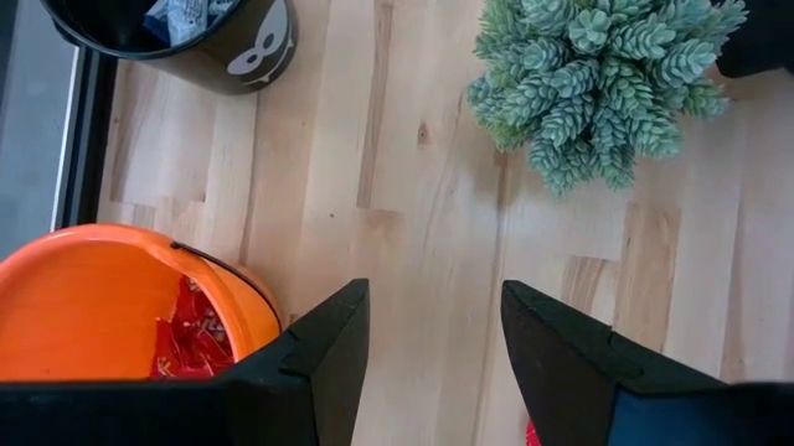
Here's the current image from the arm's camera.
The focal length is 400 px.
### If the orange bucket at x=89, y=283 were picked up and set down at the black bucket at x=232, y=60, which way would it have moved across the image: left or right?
Right.

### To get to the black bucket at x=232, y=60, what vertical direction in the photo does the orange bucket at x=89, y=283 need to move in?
Up.

